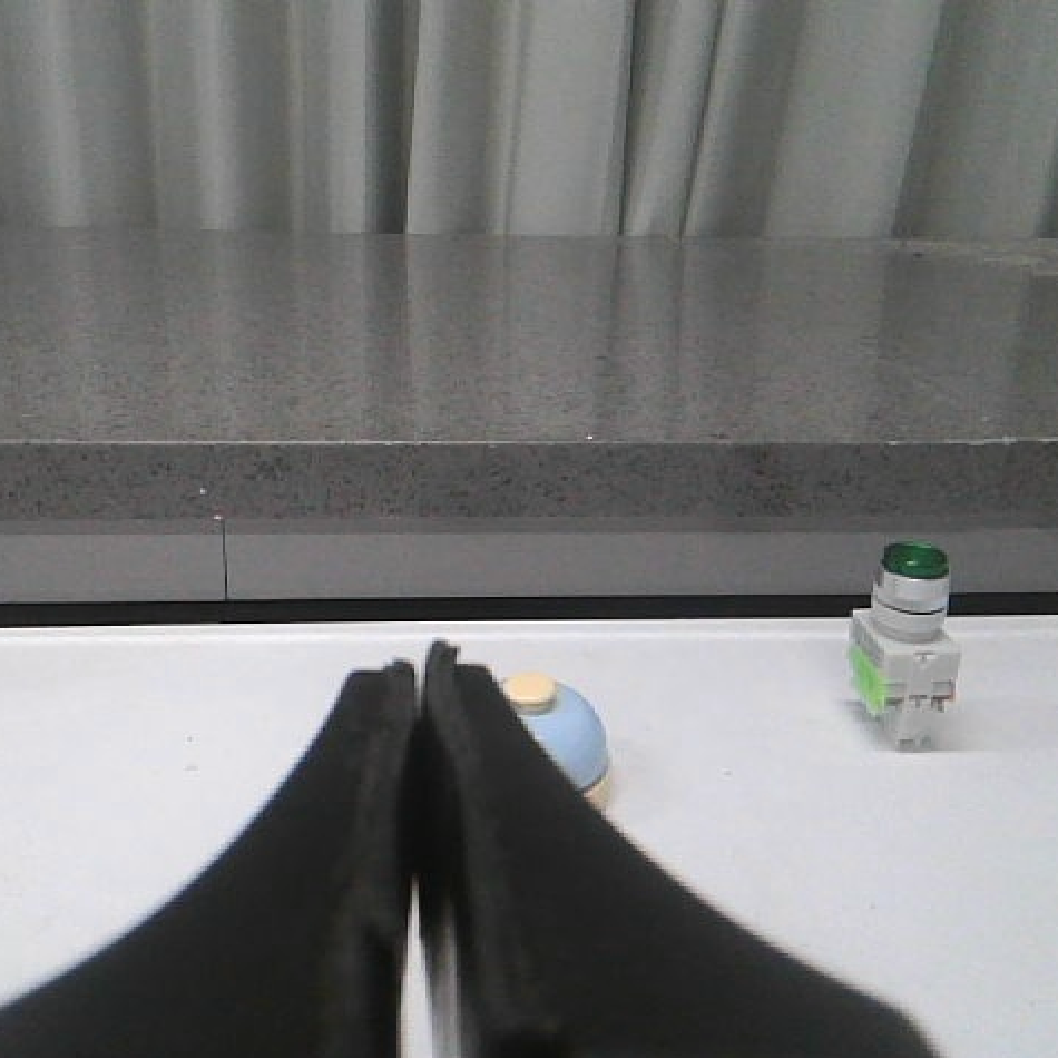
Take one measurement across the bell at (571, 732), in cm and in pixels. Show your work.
Real size ≈ 4.9 cm
Edges: (523, 674), (607, 775)
Size in pixels = √((607 - 523)² + (775 - 674)²) = 131 px
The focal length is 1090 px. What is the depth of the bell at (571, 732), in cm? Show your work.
Depth = focal length × real size / size in pixels = 1090 × 4.9 / 131 = 40.8 cm
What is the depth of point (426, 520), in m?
0.526
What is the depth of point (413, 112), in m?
1.086
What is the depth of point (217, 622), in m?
0.555
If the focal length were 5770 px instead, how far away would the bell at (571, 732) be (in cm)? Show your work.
Depth = focal length × real size / size in pixels = 5770 × 4.9 / 131 = 215.8 cm
